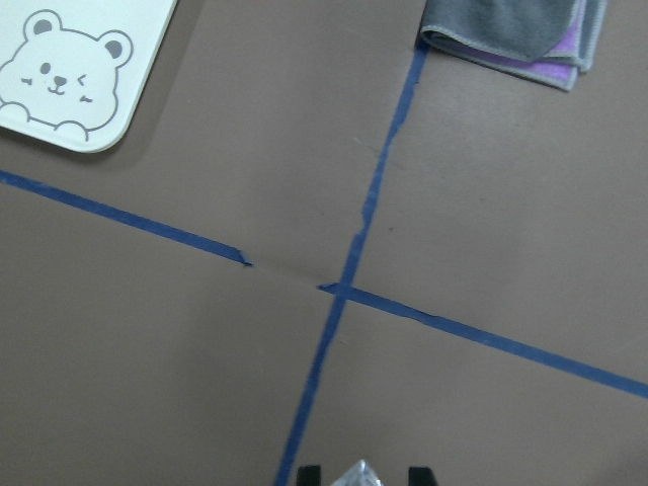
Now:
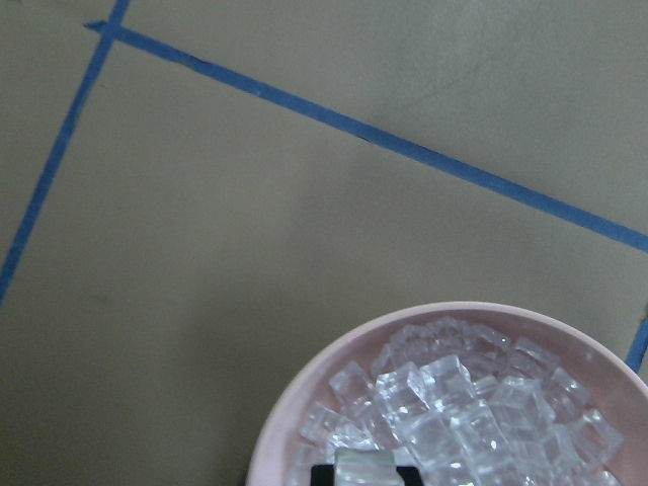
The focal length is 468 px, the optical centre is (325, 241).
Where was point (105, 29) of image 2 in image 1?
[338, 290]
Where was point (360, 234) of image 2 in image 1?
[596, 467]
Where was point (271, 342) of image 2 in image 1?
out of view
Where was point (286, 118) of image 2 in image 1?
[513, 364]
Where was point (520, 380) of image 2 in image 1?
out of view
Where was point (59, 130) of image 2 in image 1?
[303, 385]
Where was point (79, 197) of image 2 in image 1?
[329, 448]
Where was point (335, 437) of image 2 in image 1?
out of view
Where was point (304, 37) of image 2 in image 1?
[520, 289]
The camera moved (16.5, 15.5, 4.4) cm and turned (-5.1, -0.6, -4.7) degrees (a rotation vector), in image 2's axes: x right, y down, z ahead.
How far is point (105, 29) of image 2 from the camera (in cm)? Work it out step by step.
Match in image 1: (338, 290)
Lens distortion: small
Without the rotation = (338, 290) rotated by (5.1, 0.6, 4.7) degrees = (340, 249)
Disparity in x = 340 − 105 = 235 px
Pixels from centre = 340 − 325 = 15 px
Depth = (focal length × move right − pixels from centre × move ahead) ÷ disparity = (468 × 16.5 − 15 × 4.4) ÷ 235 = (7722 − 66) ÷ 235 = 7656 ÷ 235 = 32.6 cm
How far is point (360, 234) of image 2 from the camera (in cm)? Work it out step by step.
Match in image 1: (596, 467)
Lens distortion: small
Without the rotation = (596, 467) rotated by (5.1, 0.6, 4.7) degrees = (575, 439)
Disparity in x = 575 − 360 = 215 px
Pixels from centre = 575 − 325 = 250 px
Depth = (focal length × move right − pixels from centre × move ahead) ÷ disparity = (468 × 16.5 − 250 × 4.4) ÷ 215 = (7722 − 1100) ÷ 215 = 6622 ÷ 215 = 30.8 cm
